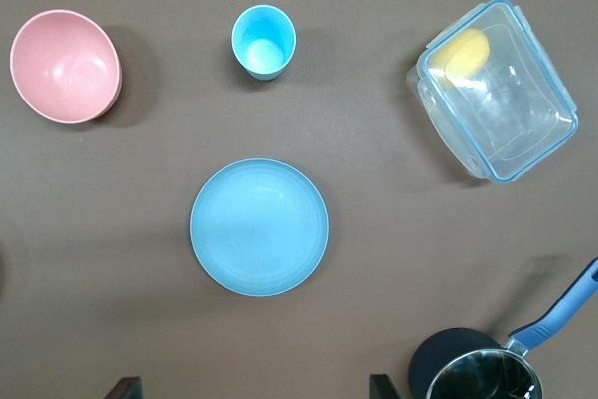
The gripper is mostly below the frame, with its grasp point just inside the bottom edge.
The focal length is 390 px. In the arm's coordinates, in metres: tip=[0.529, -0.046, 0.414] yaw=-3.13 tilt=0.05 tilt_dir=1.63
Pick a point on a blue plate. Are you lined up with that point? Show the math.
Blue plate: pixel (258, 221)
Where the gripper would land: (271, 234)
Gap right in the picture ≈ -0.020 m
Gap up in the picture ≈ 0.019 m
Picture right, in the arm's axes = (cos(yaw), sin(yaw)) = (cos(-3.13), sin(-3.13)) = (-1.000, -0.012)
Picture up, in the arm's axes = (-sin(yaw), cos(yaw)) = (0.012, -1.000)
Move = gap right · picture right + gap up · picture up = -0.020 · (-1.000, -0.012) + 0.019 · (0.012, -1.000) = (0.020, -0.019) m
Target = tip + move = (0.529, -0.046) + (0.020, -0.019) = (0.549, -0.065) m
Distance to move = √(0.020² + (-0.019)²) = 0.028 m
Lined up (within 0.02 m)? 0.028 ≥ 0.02, so no
